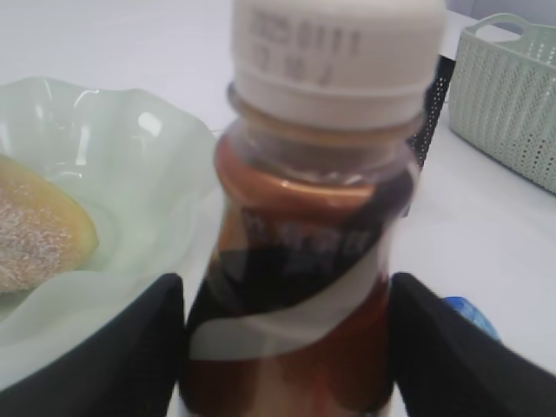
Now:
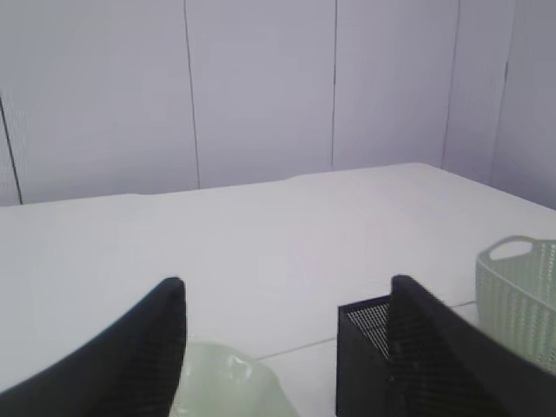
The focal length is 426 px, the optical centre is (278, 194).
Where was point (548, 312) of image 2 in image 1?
[543, 72]
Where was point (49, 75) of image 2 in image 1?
out of view
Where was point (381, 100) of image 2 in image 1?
out of view
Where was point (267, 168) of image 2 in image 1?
out of view
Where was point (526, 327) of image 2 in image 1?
[508, 99]
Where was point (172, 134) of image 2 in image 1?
out of view
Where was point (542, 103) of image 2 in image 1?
out of view
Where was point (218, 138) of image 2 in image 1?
out of view
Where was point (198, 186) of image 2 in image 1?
out of view
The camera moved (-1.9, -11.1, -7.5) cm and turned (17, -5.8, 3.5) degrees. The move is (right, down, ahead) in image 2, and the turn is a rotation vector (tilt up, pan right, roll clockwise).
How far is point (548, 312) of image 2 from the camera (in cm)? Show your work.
Same point in image 1: (543, 72)
Lens distortion: small
With the camera's turn undone = (543, 72) rotated by (-17, 5.8, -3.5) degrees = (588, 180)
Disparity in y = 180 - 312 = -132 px
Pixels from centre = 180 - 194 = -14 px
Depth = (focal length * move down - pixels from centre * move ahead) / disparity = (426 * (-11.1) - (-14) * (-7.5)) / (-132) = (-4728.6 - 105) / (-132) = -4833.6 / (-132) = 36.6 cm
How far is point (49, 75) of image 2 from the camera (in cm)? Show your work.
Same point in image 1: out of view, so can't triangulate
Estimated depth: about 77.4 cm
